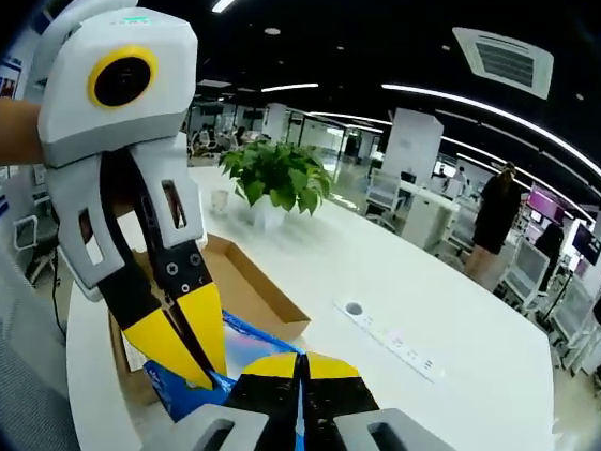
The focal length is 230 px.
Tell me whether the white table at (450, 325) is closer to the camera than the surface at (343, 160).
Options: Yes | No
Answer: Yes
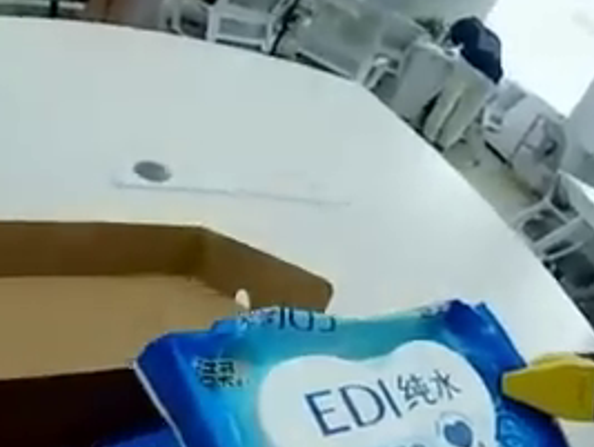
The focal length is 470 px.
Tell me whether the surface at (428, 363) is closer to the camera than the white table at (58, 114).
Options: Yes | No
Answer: Yes
